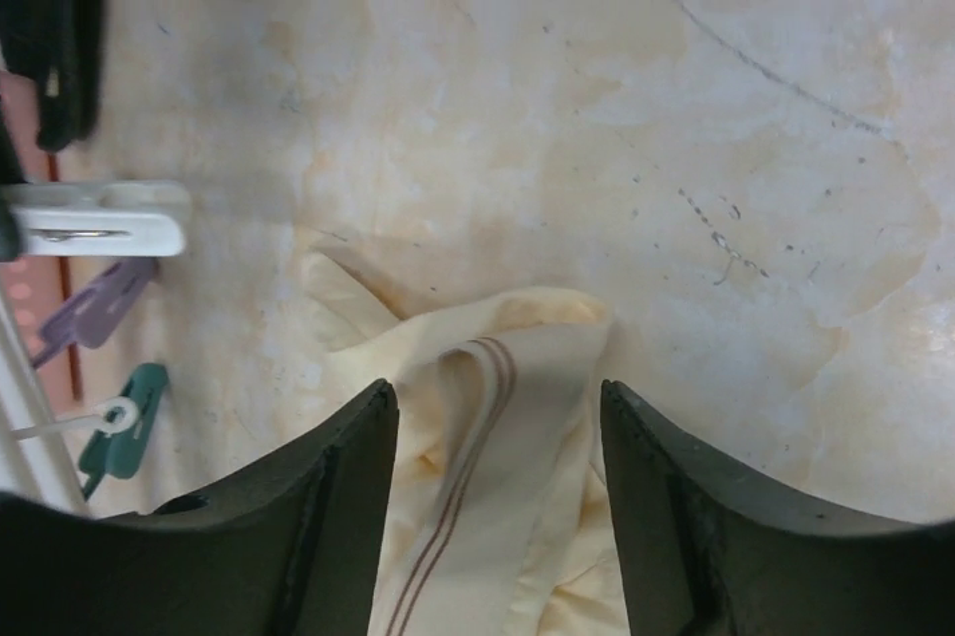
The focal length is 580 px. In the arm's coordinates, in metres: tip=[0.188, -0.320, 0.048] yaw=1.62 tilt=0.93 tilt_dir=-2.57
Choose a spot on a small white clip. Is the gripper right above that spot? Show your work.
Small white clip: pixel (32, 431)
Where the gripper would land: (498, 396)
Offset right in the picture: about -0.121 m
Offset up in the picture: about -0.014 m
Picture right, in the arm's axes = (cos(yaw), sin(yaw)) = (cos(1.62), sin(1.62)) = (-0.049, 0.999)
Picture up, in the arm's axes = (-sin(yaw), cos(yaw)) = (-0.999, -0.049)
Move = offset right * picture right + offset up * picture up = -0.121 * (-0.049, 0.999) + (-0.014) * (-0.999, -0.049) = (0.020, -0.120) m
New position = tip + move = (0.188, -0.320) + (0.020, -0.120) = (0.208, -0.440) m
Length of the move = sqrt(0.020^2 + (-0.120)^2) = 0.122 m
Lined up (within 0.02 m)? 0.122 >= 0.02, so no
